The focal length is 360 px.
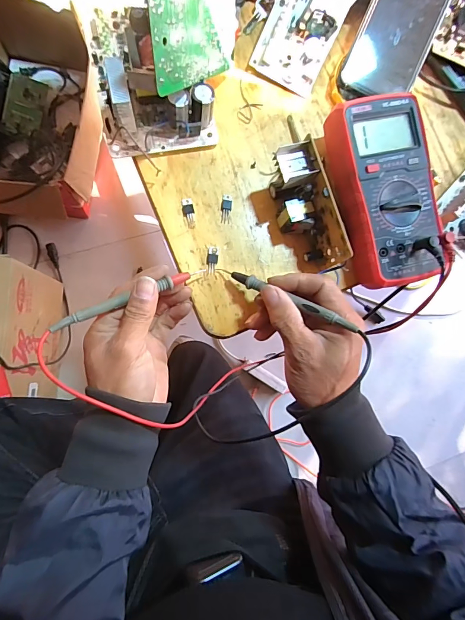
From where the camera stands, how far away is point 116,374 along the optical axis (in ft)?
0.948

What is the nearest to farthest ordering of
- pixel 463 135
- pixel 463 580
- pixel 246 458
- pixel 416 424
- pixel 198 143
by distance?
pixel 463 580 → pixel 198 143 → pixel 463 135 → pixel 246 458 → pixel 416 424

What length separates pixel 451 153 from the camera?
1.347ft

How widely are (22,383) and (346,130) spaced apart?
661 millimetres

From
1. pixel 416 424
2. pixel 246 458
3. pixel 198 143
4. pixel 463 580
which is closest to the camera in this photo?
pixel 463 580

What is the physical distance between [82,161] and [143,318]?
58.7 centimetres

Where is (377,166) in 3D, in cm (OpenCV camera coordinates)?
(13.8, -13.6, 34.3)

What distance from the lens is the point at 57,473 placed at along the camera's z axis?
28.6 cm

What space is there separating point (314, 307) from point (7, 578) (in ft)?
0.969

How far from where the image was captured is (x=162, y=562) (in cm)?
38.4

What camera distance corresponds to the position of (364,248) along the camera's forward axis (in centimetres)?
35.1

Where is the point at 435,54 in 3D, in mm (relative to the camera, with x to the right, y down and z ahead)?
(225, -284, 400)

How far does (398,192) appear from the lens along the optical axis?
348mm

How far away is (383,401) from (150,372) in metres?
0.812

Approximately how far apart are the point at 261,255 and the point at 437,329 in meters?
0.824

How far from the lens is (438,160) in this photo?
0.408 metres

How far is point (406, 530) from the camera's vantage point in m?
0.288

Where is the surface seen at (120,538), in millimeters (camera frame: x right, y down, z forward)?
(-84, 171, 270)

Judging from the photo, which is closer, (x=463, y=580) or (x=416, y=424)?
(x=463, y=580)

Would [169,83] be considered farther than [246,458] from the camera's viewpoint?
No

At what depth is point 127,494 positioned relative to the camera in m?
0.283

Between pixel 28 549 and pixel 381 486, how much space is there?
269mm

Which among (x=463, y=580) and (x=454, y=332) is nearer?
(x=463, y=580)
